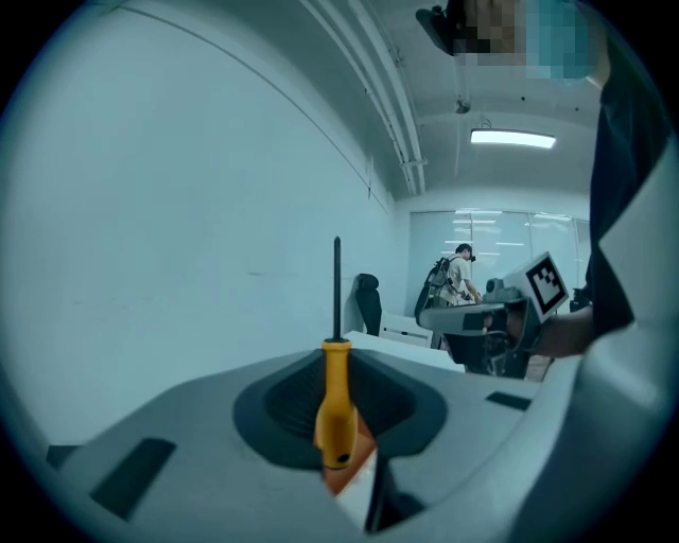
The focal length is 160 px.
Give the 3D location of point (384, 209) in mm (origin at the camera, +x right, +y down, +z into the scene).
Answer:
(688, -926, 2213)

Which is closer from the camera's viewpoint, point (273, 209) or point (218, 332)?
point (218, 332)

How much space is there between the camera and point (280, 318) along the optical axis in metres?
0.79

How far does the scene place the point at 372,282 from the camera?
61.04 inches

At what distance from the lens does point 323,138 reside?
0.96 metres

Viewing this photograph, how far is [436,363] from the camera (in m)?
0.55

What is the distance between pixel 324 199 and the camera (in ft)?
3.40

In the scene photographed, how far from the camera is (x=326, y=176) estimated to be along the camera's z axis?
1037 millimetres

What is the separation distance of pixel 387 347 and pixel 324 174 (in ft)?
3.75

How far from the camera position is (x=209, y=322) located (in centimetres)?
49.4

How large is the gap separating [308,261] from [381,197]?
1.70 meters

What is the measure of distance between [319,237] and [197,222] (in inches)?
27.45

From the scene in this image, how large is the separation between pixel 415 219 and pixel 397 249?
2.139 feet

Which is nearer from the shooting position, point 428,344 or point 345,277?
point 428,344

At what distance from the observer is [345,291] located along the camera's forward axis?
134.7 cm

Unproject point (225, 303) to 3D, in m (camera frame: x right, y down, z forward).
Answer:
(-0.442, 0.125, 0.549)

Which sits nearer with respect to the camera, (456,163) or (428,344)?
(428,344)
